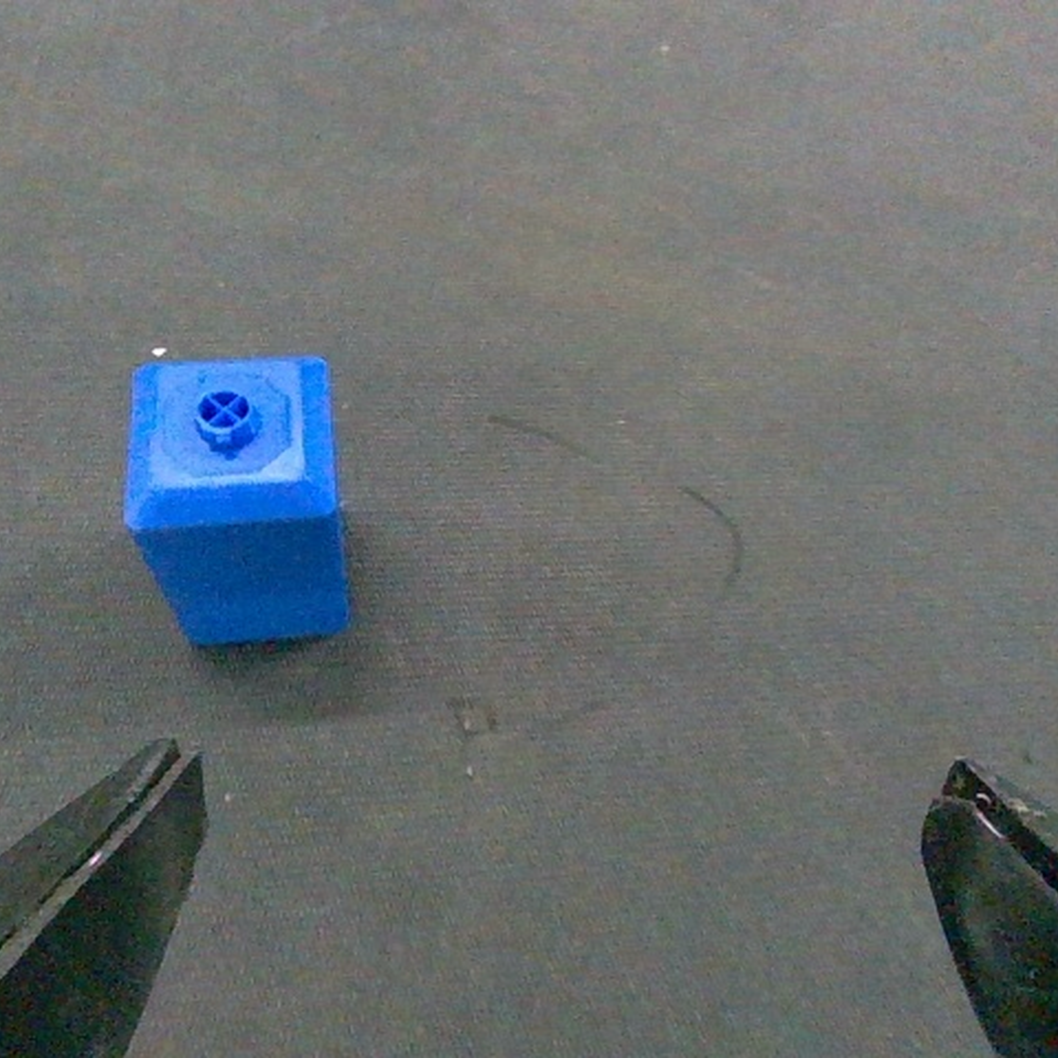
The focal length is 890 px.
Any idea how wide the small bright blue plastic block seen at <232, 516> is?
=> Around 4.6 centimeters
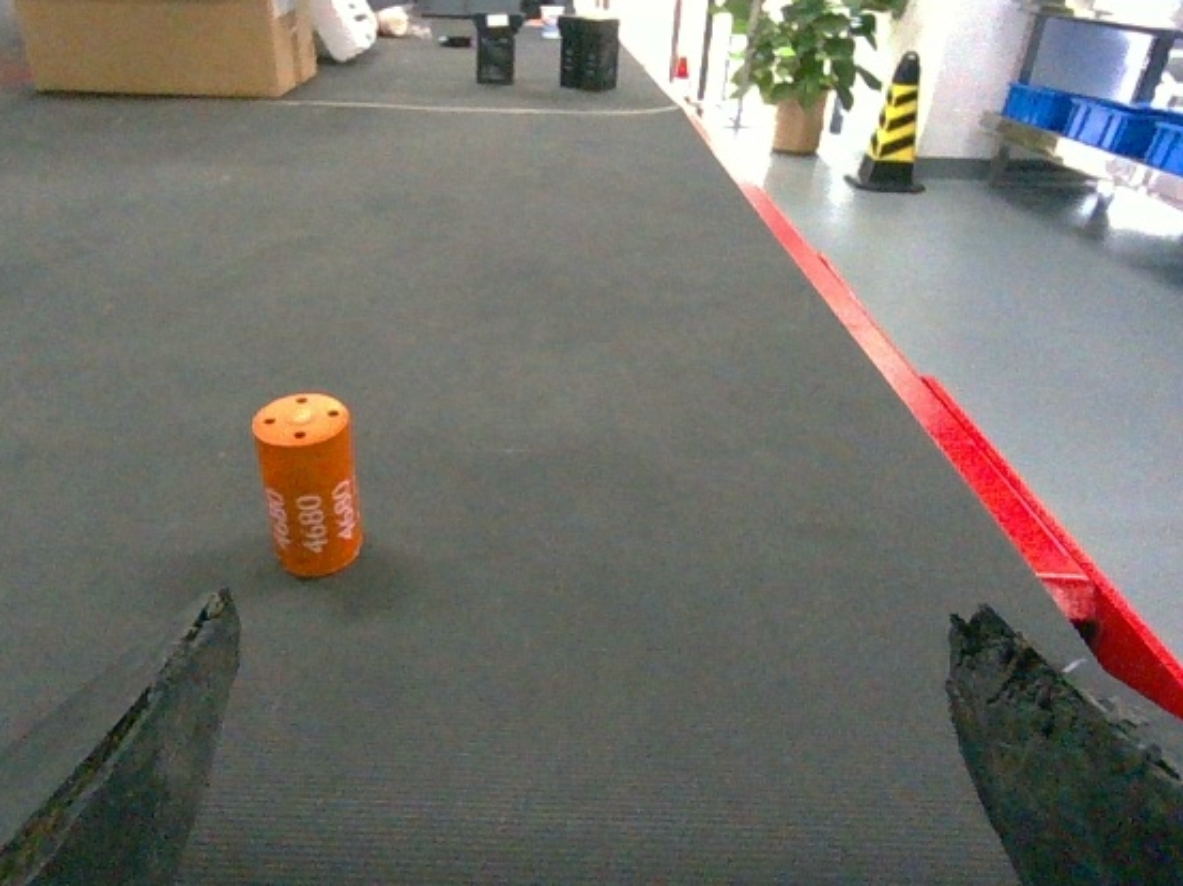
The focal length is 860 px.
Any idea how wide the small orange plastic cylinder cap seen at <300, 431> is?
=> Around 4.1 centimeters
